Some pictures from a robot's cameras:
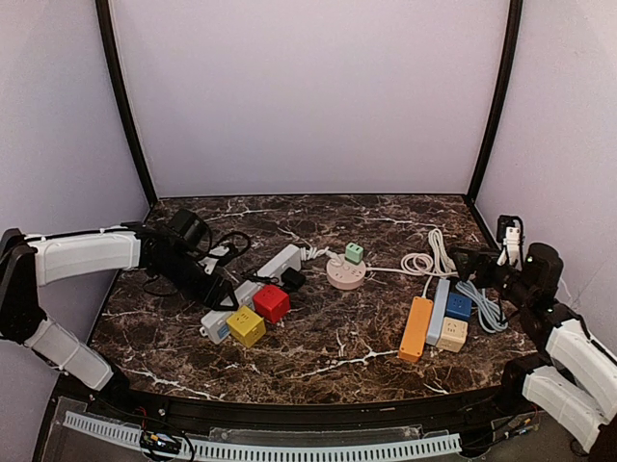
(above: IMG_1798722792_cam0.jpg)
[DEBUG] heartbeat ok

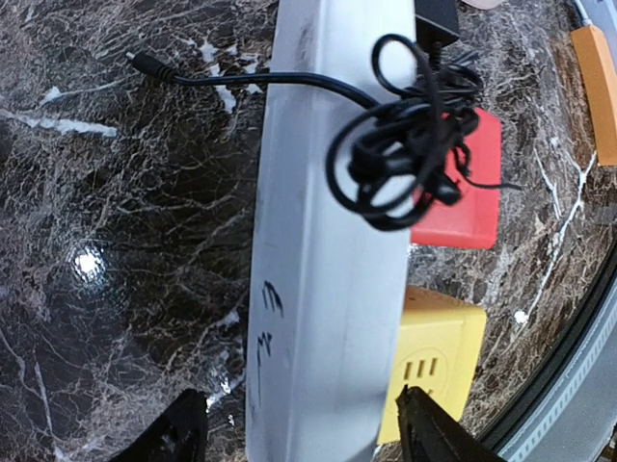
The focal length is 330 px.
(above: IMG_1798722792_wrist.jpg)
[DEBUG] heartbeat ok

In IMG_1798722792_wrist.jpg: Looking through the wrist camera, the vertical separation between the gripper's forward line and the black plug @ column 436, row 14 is 0.129 m up.
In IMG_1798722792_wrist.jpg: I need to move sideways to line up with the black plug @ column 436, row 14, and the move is 0.060 m to the right.
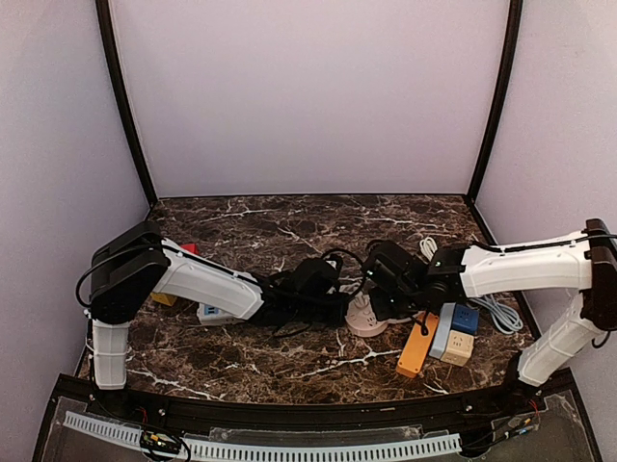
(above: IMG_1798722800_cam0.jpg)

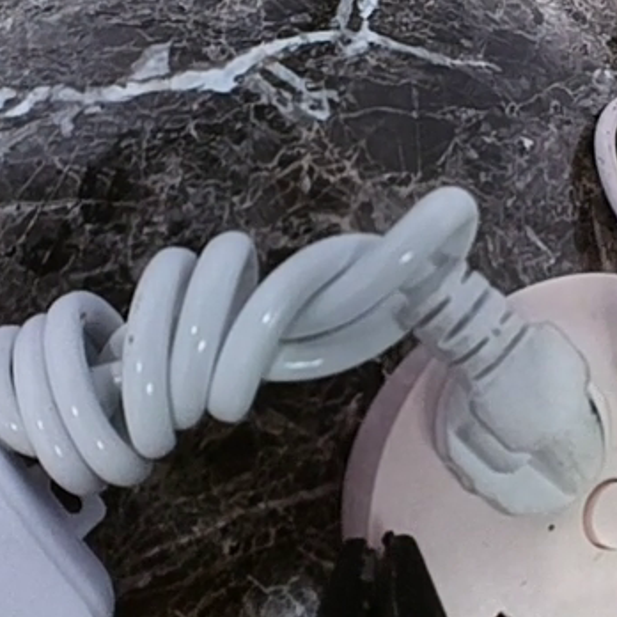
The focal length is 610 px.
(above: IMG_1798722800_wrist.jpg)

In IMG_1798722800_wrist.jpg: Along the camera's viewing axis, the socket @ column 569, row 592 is 0.099 m out.
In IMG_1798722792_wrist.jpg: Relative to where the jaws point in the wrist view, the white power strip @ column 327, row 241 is 0.054 m up.
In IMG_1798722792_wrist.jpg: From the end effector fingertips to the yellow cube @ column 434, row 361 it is 0.053 m.
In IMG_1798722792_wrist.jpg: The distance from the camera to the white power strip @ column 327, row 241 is 0.077 m.
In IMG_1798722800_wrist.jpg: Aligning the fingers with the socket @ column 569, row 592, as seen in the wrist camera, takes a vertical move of 0.015 m down.
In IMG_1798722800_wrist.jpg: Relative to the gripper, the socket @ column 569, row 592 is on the right.
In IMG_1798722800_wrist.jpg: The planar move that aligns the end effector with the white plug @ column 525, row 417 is 0.020 m to the right and 0.027 m up.
